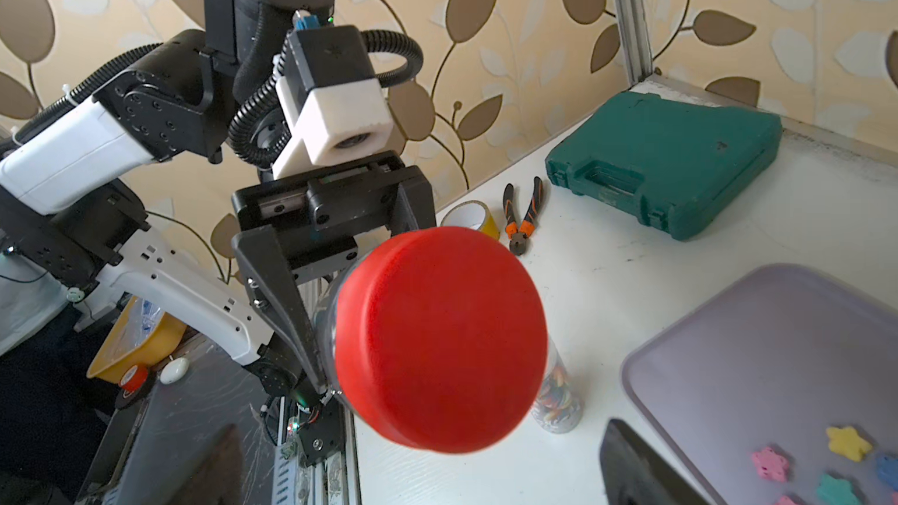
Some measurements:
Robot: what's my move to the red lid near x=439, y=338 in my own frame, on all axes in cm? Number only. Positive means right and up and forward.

(0.7, 1.2, 2.2)

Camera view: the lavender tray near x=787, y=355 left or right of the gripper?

right

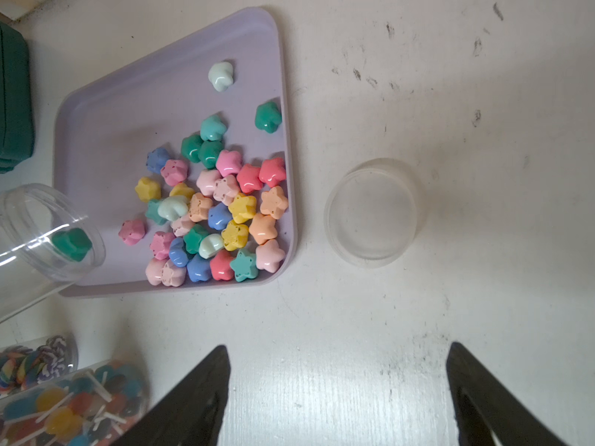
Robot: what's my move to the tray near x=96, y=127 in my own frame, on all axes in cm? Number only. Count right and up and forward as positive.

(-28.4, 4.5, 24.6)

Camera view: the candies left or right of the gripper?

left

